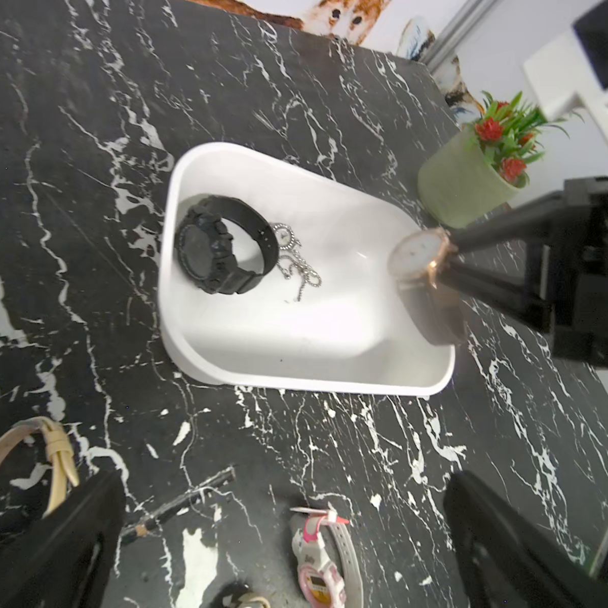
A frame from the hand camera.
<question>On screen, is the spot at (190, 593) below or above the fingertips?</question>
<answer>Below.</answer>
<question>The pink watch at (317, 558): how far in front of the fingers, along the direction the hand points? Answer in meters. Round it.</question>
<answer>~0.06 m.</answer>
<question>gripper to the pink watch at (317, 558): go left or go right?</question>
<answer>Right.</answer>
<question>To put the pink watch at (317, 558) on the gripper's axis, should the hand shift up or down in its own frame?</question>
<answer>Down.</answer>
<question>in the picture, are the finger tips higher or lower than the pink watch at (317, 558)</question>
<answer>Higher.</answer>
